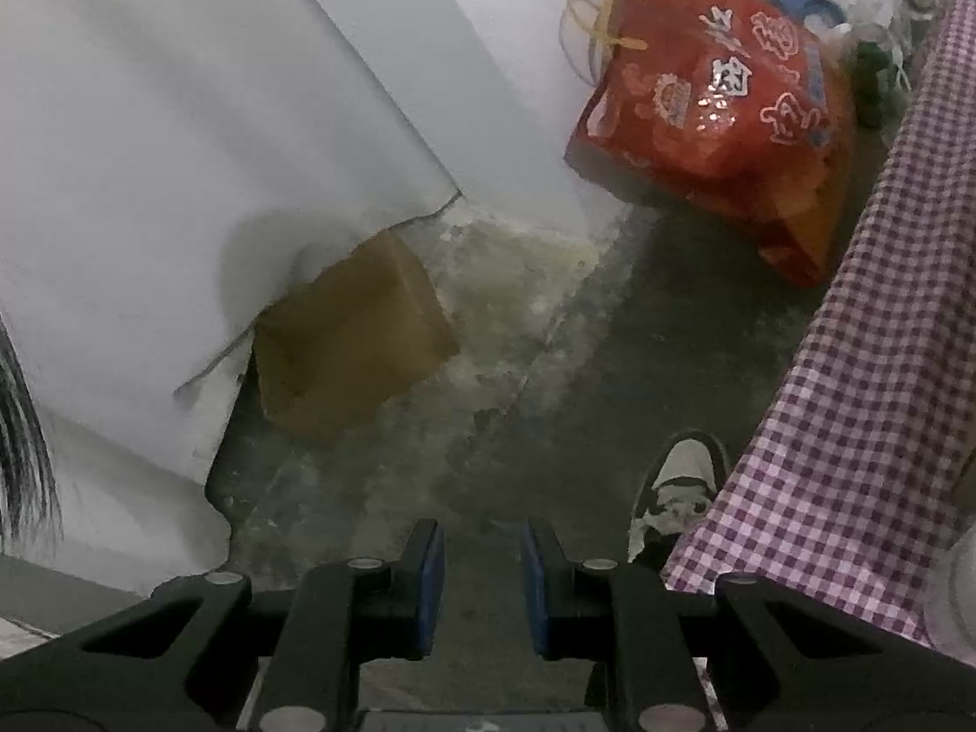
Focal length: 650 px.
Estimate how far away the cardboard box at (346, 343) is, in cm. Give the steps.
True size ≈ 33.2 cm
Endpoints: (262, 401), (432, 286)
Size in pixels = sqrt((432 - 262)^2 + (401 - 286)^2) = 205 px
Depth = focal length * true size / size in pixels = 650 * 33.2 / 205 = 105.3 cm
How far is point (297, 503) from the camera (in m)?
1.030
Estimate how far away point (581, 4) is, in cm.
69.7
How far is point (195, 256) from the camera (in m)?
0.896
